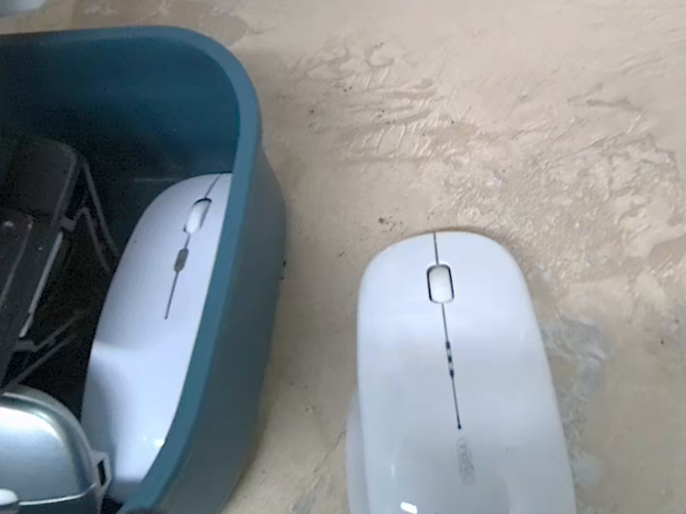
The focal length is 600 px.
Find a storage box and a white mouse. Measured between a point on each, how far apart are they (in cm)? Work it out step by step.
Storage box: pixel (109, 77), depth ≈ 22.0 cm
White mouse: pixel (157, 296), depth ≈ 20.2 cm
Offset across the image ≈ 7.7 cm
Depth offset = 22.0 − 20.2 = 1.8 cm
Total distance = √(offset across the image² + depth offset²) = √(7.7² + 1.8²) = 7.9 cm
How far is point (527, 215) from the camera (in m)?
0.228
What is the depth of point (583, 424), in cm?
19.2
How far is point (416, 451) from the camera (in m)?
0.165
